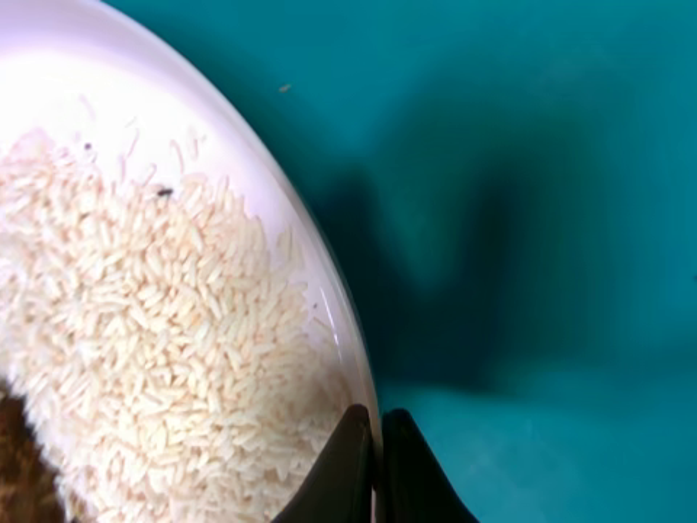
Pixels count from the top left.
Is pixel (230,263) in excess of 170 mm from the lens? No.
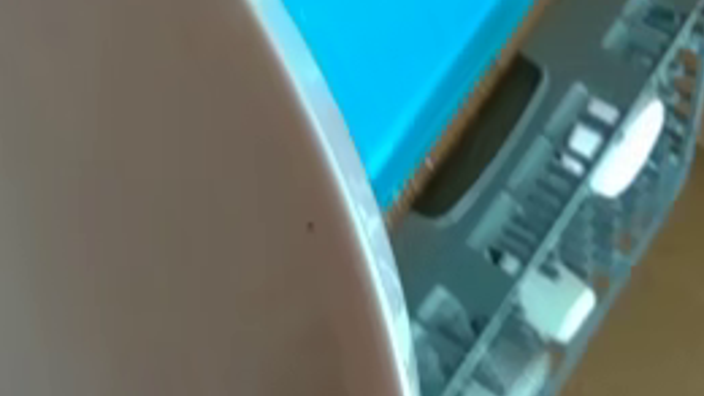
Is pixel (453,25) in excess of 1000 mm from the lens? No.
